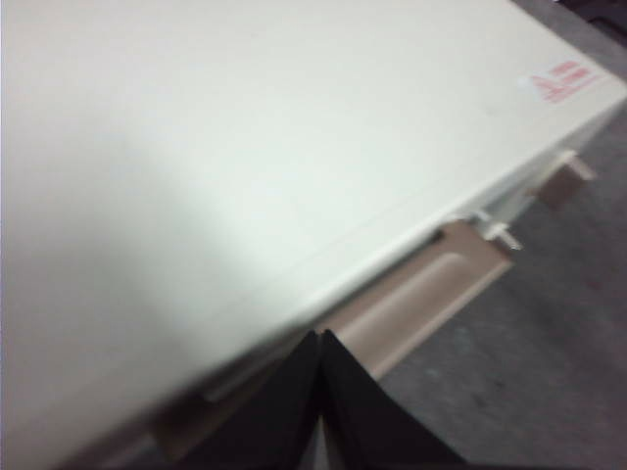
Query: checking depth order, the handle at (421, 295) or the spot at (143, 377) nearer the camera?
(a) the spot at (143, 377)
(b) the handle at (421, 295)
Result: a
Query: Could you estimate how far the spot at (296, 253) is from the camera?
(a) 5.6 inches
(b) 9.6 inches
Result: a
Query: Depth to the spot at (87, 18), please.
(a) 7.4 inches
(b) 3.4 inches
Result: a
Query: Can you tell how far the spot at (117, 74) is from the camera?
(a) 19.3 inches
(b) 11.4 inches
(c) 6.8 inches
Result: c
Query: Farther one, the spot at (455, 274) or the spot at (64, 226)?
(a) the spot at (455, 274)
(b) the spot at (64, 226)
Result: a
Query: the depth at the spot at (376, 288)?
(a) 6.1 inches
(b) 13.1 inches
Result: a
